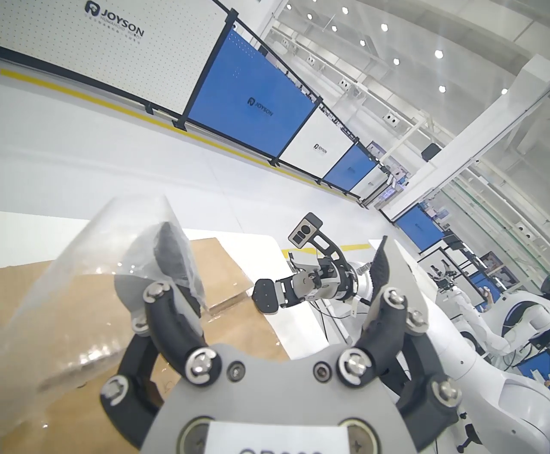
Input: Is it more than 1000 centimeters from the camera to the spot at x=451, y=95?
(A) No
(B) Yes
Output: (A) No
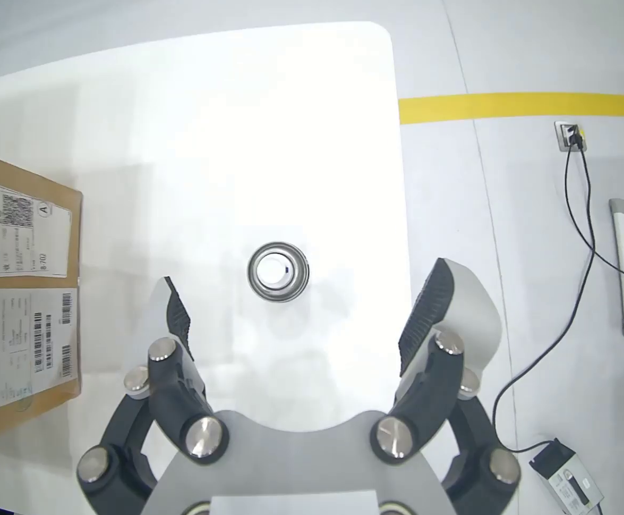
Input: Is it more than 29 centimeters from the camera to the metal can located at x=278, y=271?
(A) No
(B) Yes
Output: (A) No
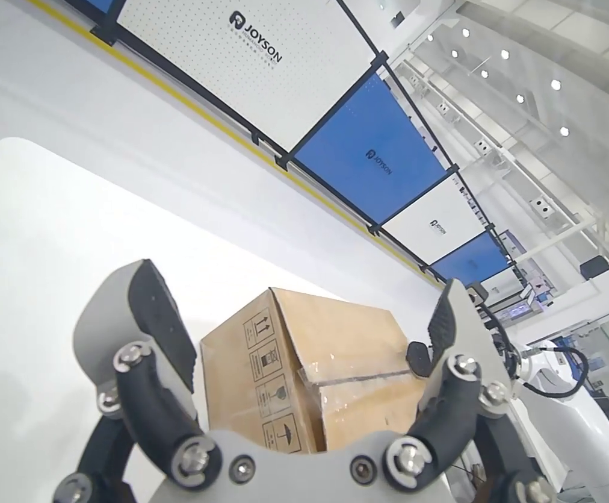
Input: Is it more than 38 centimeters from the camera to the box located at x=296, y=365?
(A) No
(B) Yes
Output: (A) No
